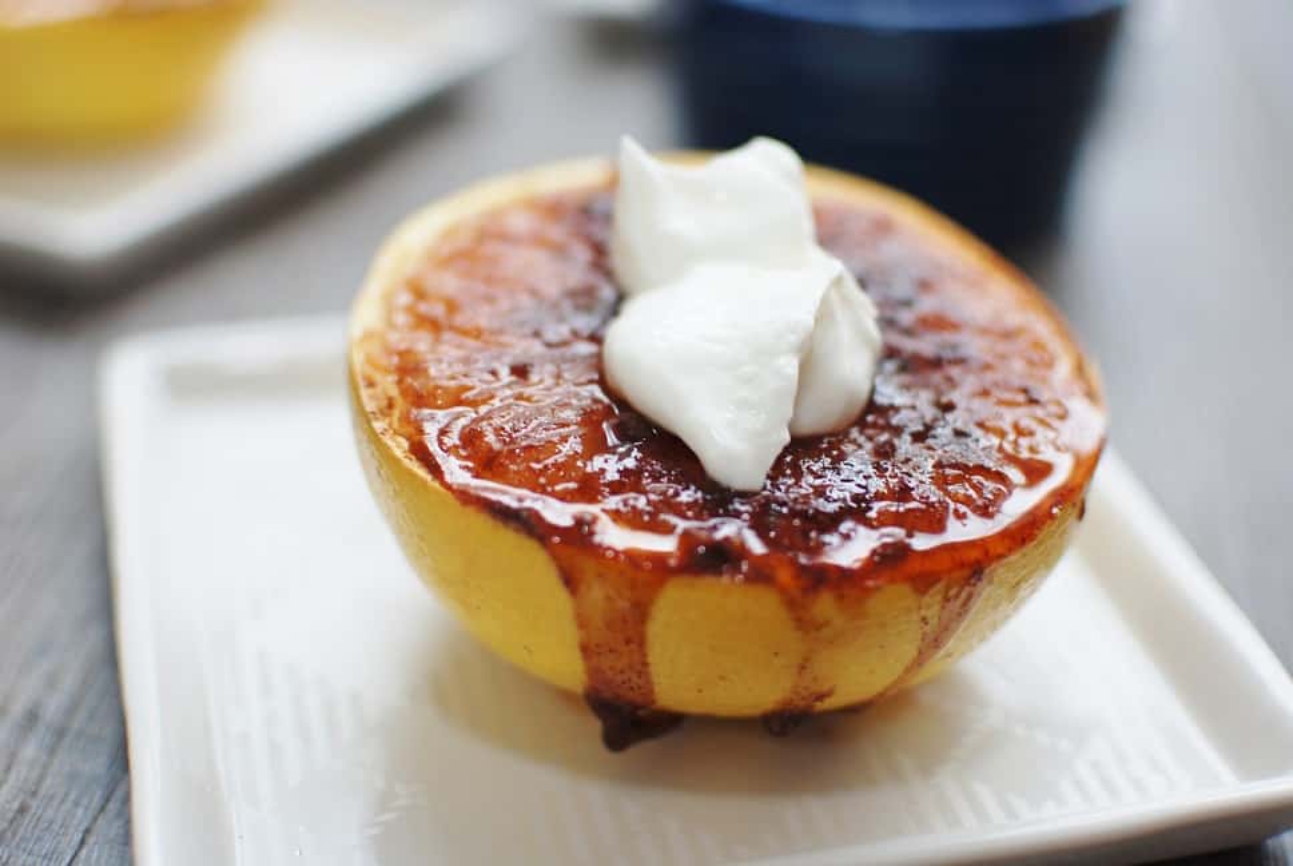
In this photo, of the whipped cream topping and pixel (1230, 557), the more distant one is pixel (1230, 557).
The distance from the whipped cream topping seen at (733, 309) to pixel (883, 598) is 45 millimetres.
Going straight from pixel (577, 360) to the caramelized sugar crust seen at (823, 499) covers 46 millimetres.
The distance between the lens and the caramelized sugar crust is 276 millimetres.
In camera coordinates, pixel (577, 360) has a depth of 301 millimetres.
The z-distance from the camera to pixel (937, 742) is 294 millimetres.
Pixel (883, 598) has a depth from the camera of 268 millimetres.
